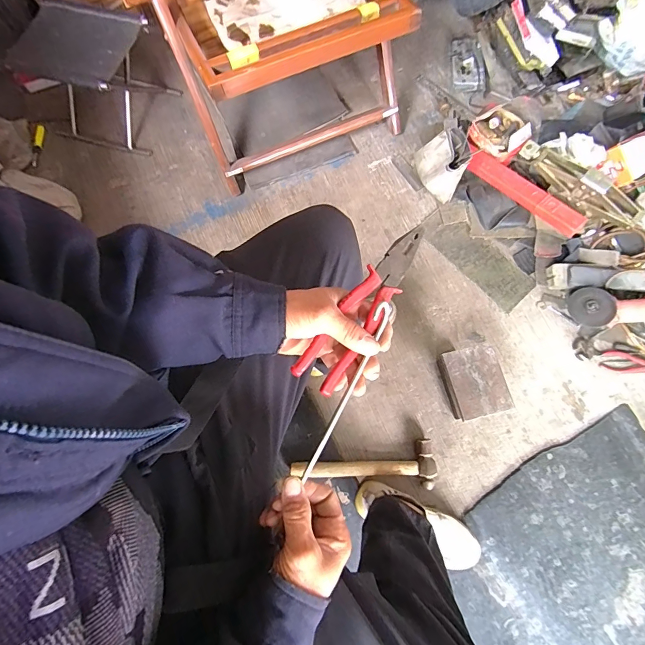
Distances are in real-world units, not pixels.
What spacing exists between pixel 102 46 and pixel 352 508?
3.770 feet

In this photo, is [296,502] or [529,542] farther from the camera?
[529,542]

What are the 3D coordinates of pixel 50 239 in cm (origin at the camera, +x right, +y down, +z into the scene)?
(-19.8, -6.1, 28.0)

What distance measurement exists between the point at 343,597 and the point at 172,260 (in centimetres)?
38.5

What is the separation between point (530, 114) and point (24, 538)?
1272mm

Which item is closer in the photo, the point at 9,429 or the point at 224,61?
the point at 9,429

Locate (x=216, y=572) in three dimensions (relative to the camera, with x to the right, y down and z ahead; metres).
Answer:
(-0.091, 0.217, 0.332)

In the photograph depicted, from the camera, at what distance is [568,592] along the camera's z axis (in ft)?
2.428

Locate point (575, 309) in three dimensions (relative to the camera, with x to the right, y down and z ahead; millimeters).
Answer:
(550, -29, 835)

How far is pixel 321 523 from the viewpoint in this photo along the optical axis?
354 mm

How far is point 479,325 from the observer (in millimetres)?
907

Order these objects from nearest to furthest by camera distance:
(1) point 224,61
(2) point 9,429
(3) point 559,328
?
(2) point 9,429
(1) point 224,61
(3) point 559,328

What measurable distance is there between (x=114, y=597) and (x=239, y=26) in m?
0.947

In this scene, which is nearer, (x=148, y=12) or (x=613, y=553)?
(x=613, y=553)

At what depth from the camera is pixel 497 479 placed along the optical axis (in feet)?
2.694

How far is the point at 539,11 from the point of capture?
860 millimetres

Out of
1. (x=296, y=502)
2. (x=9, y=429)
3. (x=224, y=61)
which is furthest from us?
(x=224, y=61)

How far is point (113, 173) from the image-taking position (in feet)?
3.258

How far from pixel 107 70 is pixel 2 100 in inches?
17.49

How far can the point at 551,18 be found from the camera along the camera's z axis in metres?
0.876

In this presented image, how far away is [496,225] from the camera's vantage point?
92.8cm

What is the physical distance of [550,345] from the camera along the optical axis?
2.880 feet

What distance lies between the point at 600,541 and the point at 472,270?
614 mm
